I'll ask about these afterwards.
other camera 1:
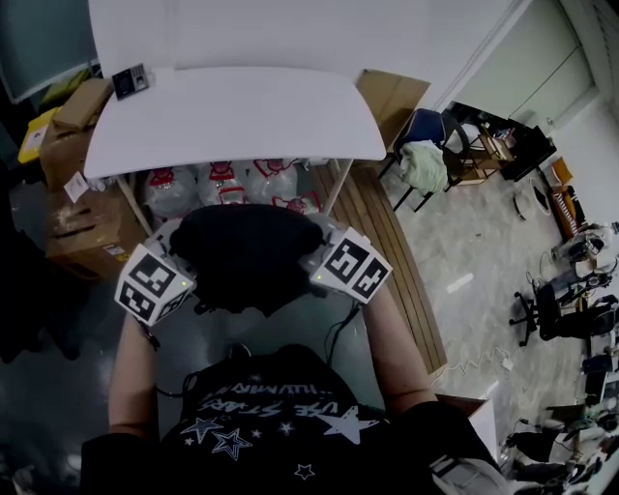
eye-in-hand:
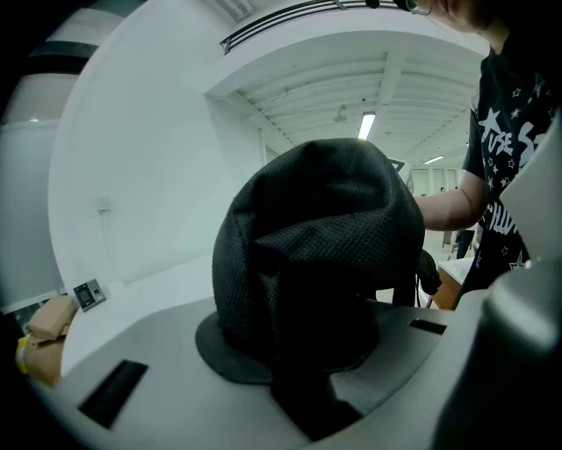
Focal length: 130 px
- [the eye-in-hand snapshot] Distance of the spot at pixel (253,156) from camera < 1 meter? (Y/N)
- N.
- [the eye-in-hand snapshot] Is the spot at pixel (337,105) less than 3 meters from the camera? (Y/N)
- Y.
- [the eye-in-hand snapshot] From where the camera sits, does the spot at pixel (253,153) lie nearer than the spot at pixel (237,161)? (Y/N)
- N.
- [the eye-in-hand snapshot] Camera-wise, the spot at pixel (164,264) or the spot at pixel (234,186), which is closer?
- The spot at pixel (164,264) is nearer.
